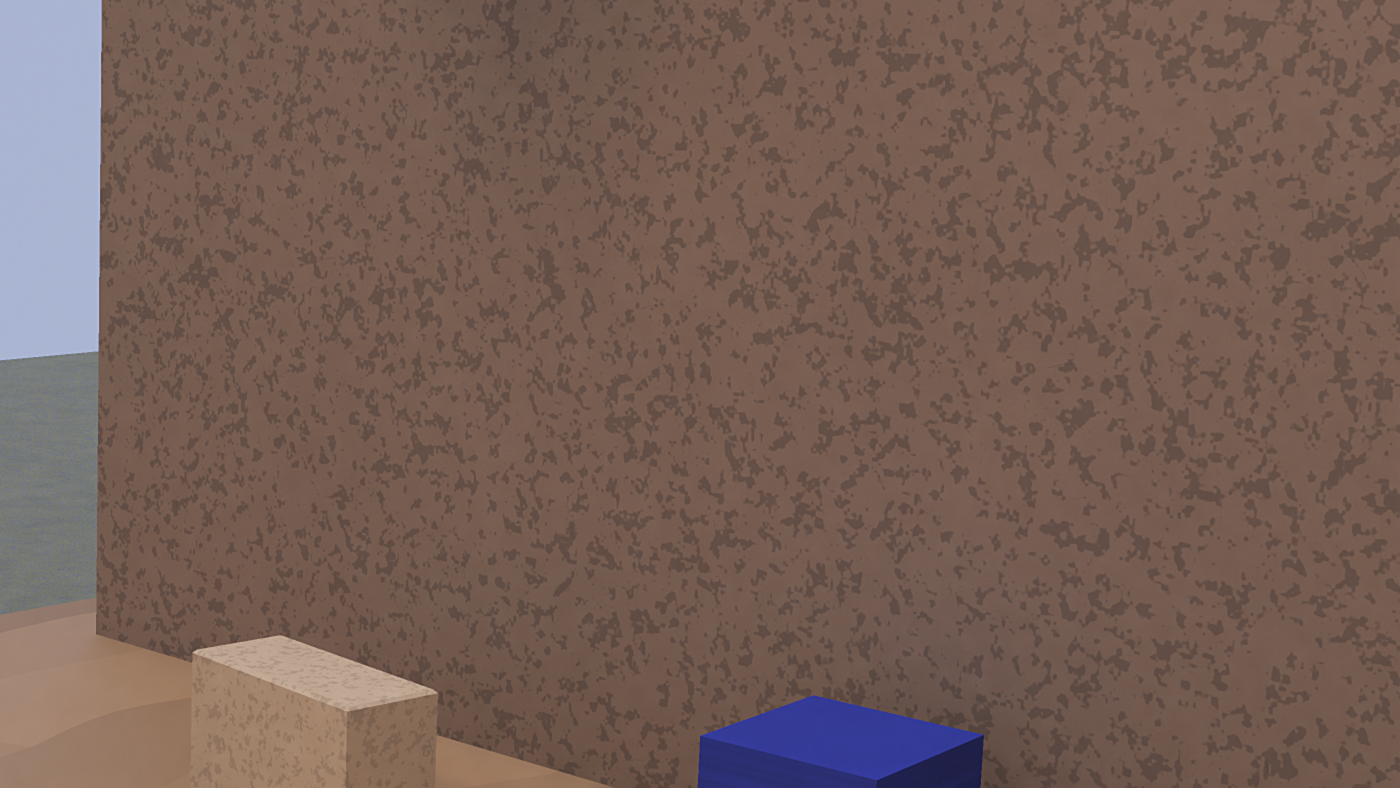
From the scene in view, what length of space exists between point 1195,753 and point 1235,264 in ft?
0.334

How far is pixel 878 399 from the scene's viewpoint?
56.9cm

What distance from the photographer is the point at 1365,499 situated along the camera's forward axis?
1.639 feet

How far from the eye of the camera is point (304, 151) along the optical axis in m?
0.677

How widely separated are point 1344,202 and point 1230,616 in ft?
0.288

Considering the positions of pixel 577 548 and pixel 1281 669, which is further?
pixel 577 548

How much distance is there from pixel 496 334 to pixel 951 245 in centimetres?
13.7

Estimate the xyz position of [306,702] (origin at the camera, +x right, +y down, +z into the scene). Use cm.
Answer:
(-8.8, 6.9, 57.2)

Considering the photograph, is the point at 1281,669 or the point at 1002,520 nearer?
the point at 1281,669

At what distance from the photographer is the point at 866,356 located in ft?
1.871

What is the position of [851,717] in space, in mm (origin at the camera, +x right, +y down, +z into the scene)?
(32, 69, 546)

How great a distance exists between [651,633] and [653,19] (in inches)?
5.79

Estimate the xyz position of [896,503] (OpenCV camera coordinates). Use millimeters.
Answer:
(44, 24, 569)

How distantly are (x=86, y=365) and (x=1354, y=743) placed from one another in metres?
5.310

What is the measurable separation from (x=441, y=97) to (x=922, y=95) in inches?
5.70

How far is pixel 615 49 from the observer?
60.7 cm

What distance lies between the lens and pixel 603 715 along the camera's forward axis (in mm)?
629

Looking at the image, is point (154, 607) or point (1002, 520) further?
point (154, 607)

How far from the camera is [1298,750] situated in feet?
1.685

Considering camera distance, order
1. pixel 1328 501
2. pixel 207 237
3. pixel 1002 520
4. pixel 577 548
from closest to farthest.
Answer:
1. pixel 1328 501
2. pixel 1002 520
3. pixel 577 548
4. pixel 207 237

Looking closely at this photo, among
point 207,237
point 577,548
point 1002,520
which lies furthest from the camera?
point 207,237

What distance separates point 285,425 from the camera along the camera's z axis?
69.1 cm

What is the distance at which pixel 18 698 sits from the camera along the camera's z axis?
68.3 centimetres
